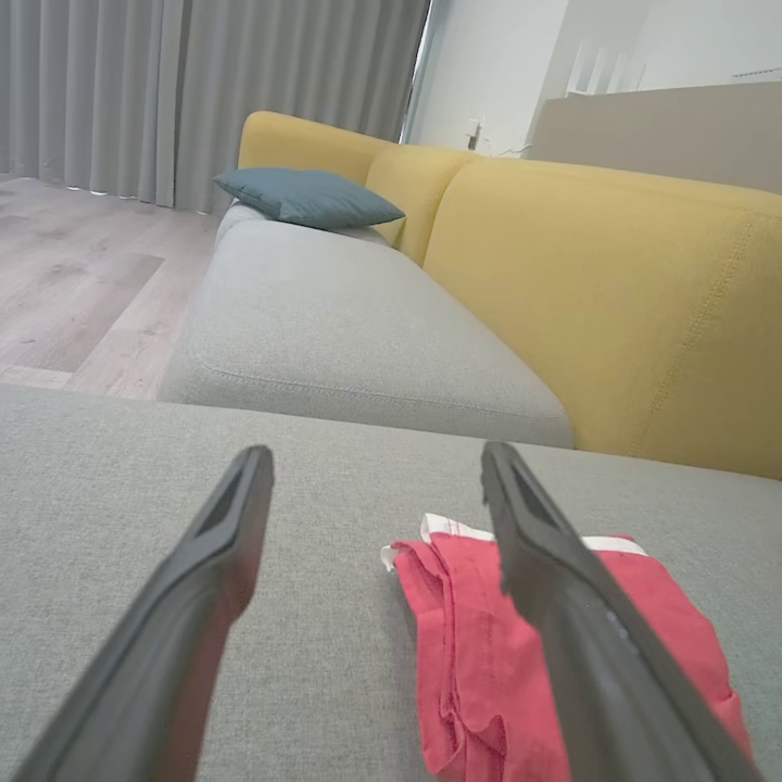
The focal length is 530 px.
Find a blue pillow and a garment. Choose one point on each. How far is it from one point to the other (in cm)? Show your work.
Blue pillow: pixel (310, 197), depth: about 163.2 cm
Garment: pixel (461, 641), depth: about 21.2 cm
Offset across the image: about 79.8 cm
Depth offset = 163.2 - 21.2 = 142.0 cm
Straight-line distance = sqrt(offset across the image^2 + depth offset^2) = sqrt(79.8^2 + 142.0^2) = 162.9 cm
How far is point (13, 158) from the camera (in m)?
3.15
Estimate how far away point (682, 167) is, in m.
1.10
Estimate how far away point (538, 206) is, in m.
1.04
